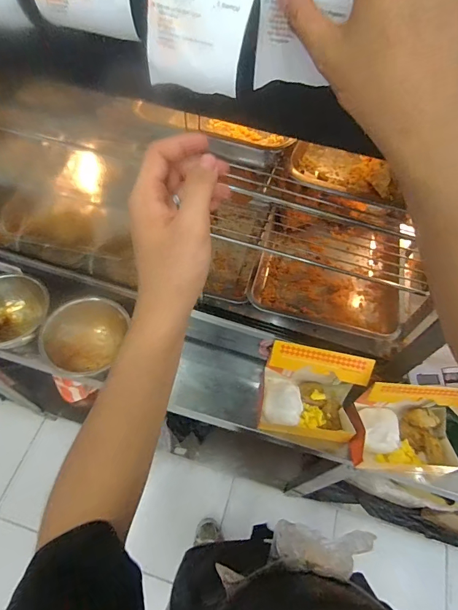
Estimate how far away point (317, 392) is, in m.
0.63
